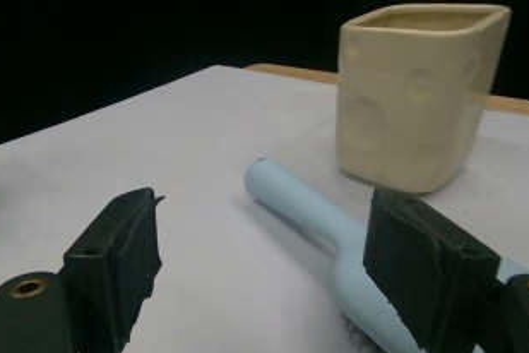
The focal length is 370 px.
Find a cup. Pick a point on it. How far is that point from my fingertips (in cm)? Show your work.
Where the fingertips would meet: pixel (261, 227), depth: about 11.2 cm
Cup: pixel (418, 48), depth: about 20.3 cm
Ahead = object depth - fingertip depth = 20.3 - 11.2 = 9.1 cm
Right of the fingertips: about 9.3 cm
Down from the fingertips: about -9.2 cm
Straight-line distance = sqrt(ahead^2 + right^2 + down^2) = sqrt(9.1^2 + 9.3^2 + (-9.2)^2) = 15.9 cm
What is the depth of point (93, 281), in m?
0.070
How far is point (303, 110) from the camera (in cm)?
40.8
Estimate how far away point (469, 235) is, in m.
0.075
